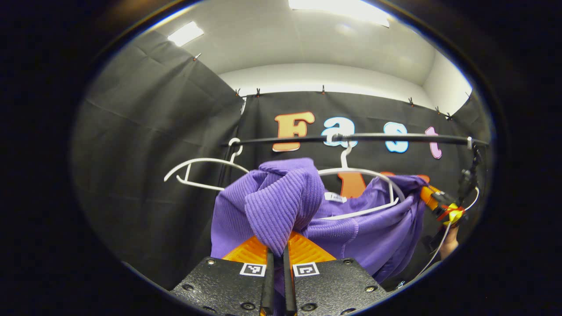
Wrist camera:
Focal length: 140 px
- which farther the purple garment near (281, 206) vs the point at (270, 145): the point at (270, 145)
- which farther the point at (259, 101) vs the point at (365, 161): the point at (259, 101)
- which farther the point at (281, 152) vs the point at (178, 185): the point at (281, 152)
